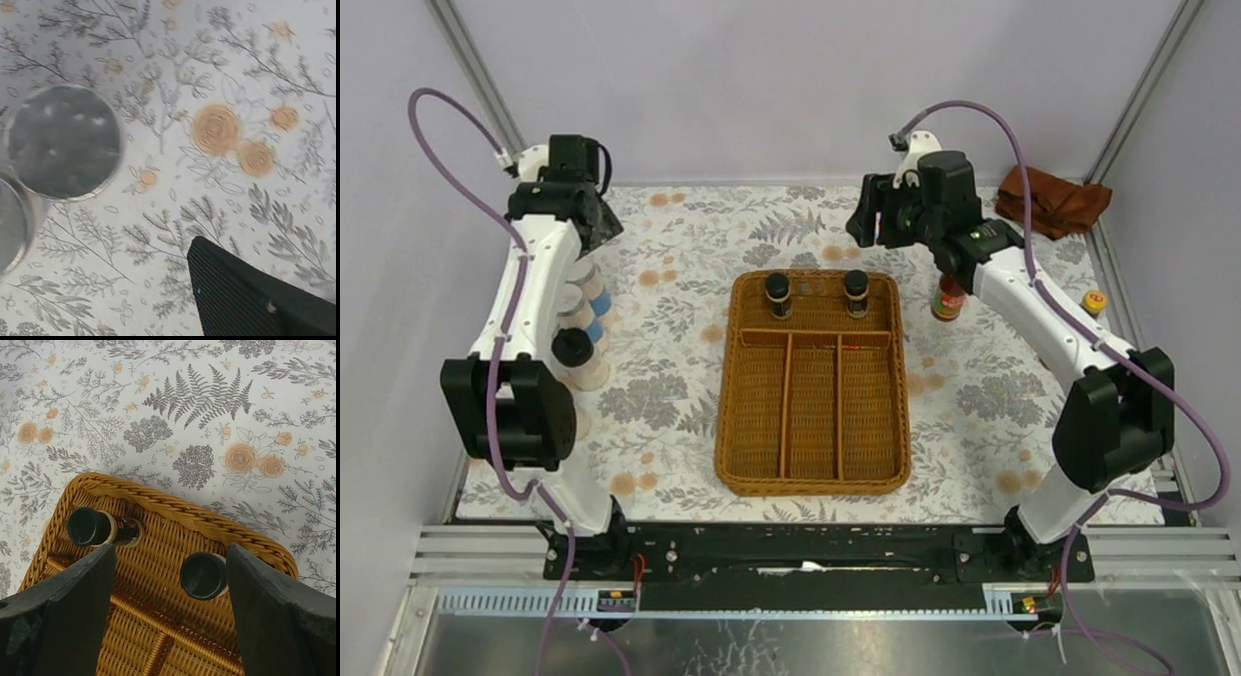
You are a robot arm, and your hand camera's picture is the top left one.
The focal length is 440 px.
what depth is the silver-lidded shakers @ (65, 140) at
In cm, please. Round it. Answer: Around 20 cm.
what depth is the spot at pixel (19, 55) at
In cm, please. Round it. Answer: Around 34 cm.
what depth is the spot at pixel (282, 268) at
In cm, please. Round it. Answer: Around 39 cm.
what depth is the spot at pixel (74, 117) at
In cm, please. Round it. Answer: Around 20 cm.
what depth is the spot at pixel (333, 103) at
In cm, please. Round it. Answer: Around 39 cm.
